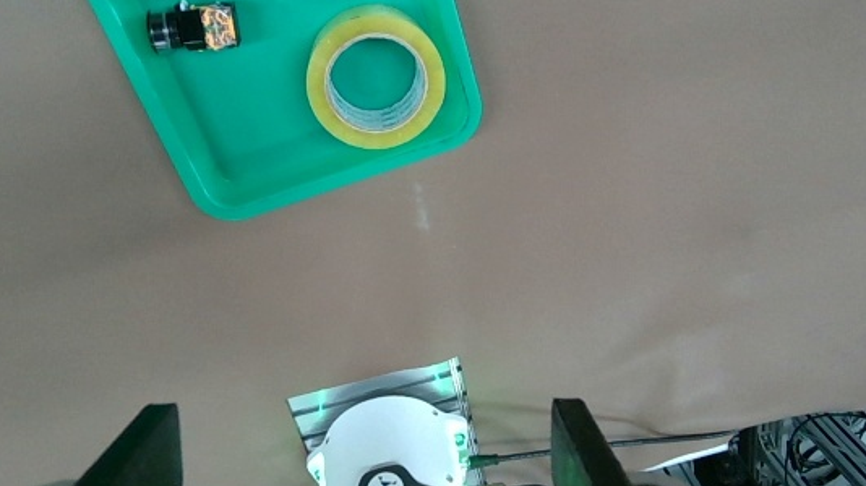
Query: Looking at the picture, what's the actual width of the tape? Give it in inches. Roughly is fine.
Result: 5 inches
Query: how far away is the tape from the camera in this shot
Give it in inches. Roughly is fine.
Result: 21 inches
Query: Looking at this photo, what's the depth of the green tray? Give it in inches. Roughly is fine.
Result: 22 inches
